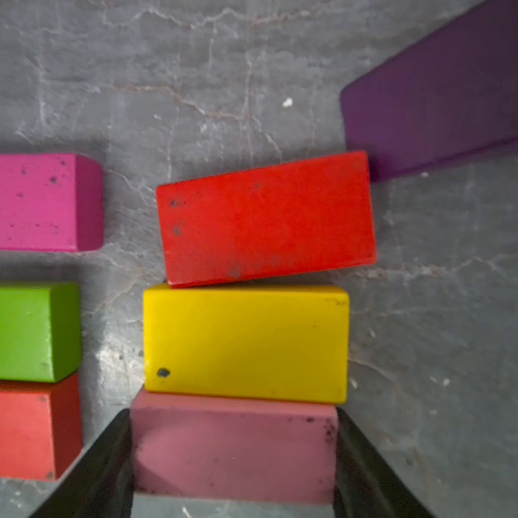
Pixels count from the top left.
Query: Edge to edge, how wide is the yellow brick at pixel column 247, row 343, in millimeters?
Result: roughly 31 mm
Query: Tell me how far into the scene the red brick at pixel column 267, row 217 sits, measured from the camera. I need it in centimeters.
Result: roughly 8.2 cm
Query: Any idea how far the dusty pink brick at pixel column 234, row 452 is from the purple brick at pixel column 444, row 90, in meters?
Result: roughly 0.104 m
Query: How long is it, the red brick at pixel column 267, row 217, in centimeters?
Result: roughly 6.0 cm
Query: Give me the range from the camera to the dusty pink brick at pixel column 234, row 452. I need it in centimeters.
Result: roughly 8.4 cm
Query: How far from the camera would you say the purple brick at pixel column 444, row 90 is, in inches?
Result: roughly 2.7 in
